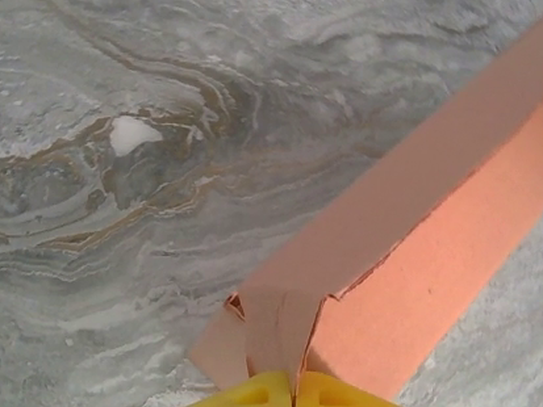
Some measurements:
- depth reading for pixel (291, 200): 0.236 metres.
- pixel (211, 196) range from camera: 0.227 metres.
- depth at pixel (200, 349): 0.199 metres.
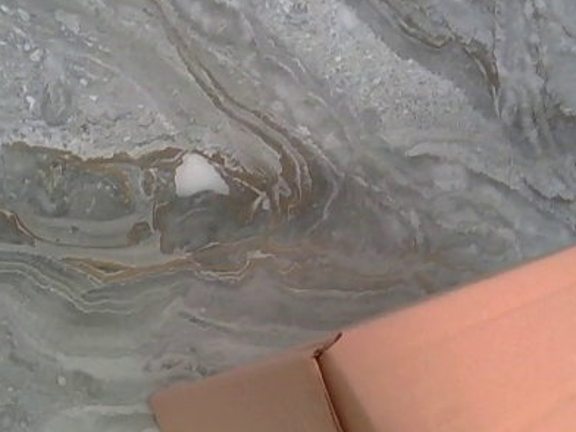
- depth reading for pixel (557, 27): 0.393 metres.
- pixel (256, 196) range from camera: 0.232 metres.
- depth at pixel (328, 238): 0.241 metres.
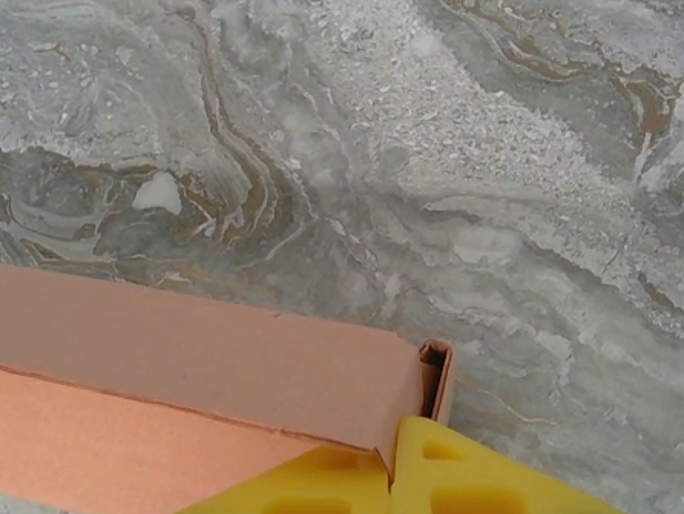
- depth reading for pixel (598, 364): 0.199 metres.
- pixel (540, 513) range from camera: 0.066 metres.
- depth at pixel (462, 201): 0.225 metres.
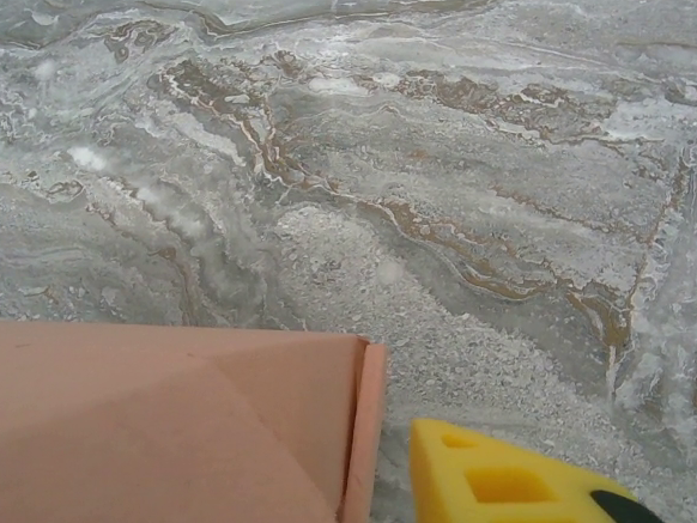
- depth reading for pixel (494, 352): 0.192 metres.
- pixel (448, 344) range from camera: 0.196 metres.
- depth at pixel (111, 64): 0.332 metres.
